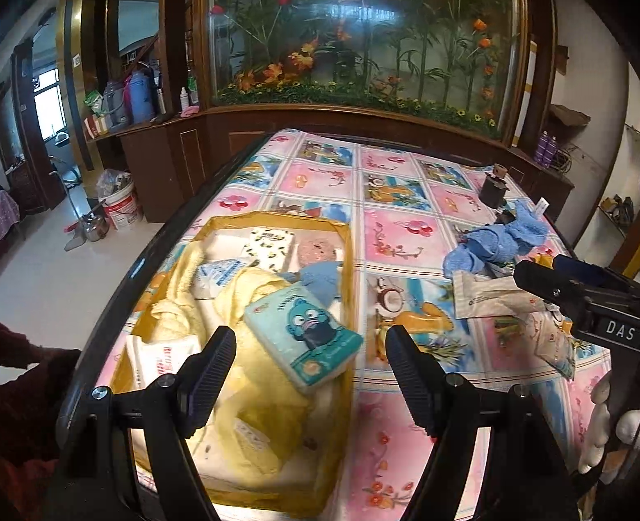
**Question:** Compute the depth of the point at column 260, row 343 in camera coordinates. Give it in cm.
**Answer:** 17.7 centimetres.

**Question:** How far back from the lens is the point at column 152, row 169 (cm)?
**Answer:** 127.6 centimetres.

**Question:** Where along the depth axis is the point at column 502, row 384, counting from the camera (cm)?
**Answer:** 19.6 centimetres.

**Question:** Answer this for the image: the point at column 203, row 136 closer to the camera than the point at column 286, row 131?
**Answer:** No.

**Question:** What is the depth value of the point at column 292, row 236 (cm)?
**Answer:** 30.7 centimetres.

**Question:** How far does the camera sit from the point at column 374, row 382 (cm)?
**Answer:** 20.9 centimetres.

